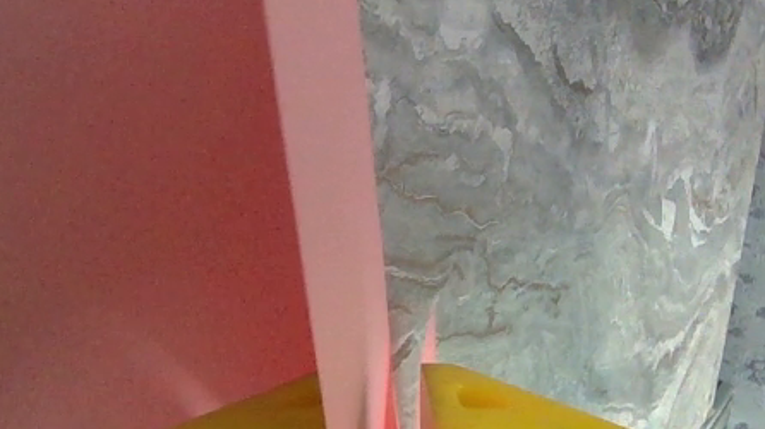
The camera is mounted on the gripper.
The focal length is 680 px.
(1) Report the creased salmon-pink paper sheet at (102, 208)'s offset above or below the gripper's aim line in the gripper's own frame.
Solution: 2.1 cm up
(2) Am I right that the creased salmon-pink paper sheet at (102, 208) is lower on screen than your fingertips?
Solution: no
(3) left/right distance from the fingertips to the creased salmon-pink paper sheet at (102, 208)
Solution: 4.2 cm to the left
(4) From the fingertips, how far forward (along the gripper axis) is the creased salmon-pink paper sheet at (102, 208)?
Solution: approx. 1.6 cm
